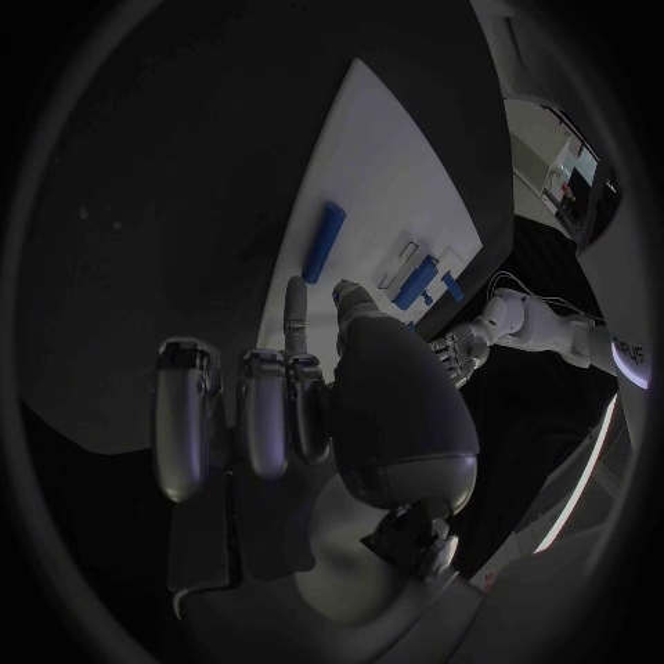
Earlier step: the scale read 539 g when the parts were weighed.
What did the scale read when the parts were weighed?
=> The scale read 539 g.
So how far away from us is the board at column 403, row 166 in this picture?
=> 0.111 m
Kindly provide the distance between the bar at column 325, row 242 and the board at column 403, row 166.
=> 0.077 m
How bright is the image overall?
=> Quite dark and dim
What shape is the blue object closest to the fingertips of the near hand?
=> Long and straight, like a bar
As seen in the photo, which lies farther from the camera: the bar at column 325, row 242 or the spot at column 484, row 259?
=> the spot at column 484, row 259
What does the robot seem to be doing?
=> Reaching for a blue object
i need the depth for the spot at column 451, row 204
=> 0.161 m
